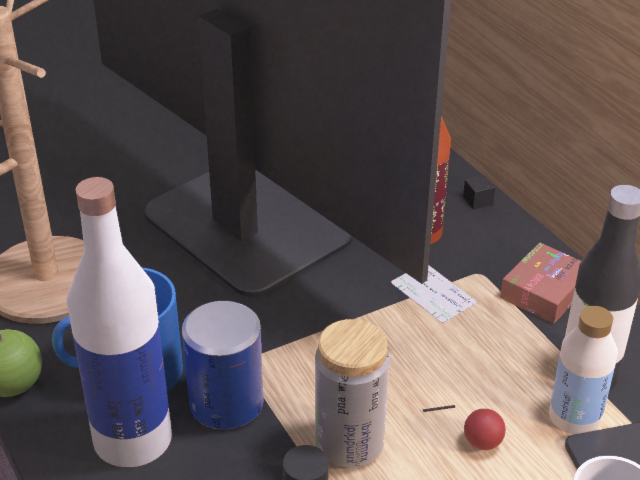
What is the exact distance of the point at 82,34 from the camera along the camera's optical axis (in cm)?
171.5

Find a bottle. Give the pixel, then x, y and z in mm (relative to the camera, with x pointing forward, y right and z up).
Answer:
(584, 373), at (1047, 246, -124)

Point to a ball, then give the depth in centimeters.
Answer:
(484, 429), 105.8 centimeters

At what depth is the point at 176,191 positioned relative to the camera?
138.9cm

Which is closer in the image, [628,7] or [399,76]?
[399,76]

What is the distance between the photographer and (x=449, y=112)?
1714 millimetres

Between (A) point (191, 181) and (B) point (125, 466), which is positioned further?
(A) point (191, 181)

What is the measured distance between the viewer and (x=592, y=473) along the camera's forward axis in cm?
97.2

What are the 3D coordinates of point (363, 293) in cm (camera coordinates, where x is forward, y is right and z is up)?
(125.9, 4.9, -6.0)

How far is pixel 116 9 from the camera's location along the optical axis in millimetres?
1361

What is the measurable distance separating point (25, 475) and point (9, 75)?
0.382m

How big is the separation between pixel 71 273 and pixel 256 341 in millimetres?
309

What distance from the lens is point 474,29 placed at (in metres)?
1.587

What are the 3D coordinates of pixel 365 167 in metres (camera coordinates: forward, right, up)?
(1.110, 0.045, 0.072)

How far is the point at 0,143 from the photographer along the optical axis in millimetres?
1486

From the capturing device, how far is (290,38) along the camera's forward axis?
1113 millimetres

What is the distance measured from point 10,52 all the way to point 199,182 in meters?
0.375

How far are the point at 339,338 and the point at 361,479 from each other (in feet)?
0.485

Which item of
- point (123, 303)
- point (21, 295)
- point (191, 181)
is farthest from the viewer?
point (191, 181)
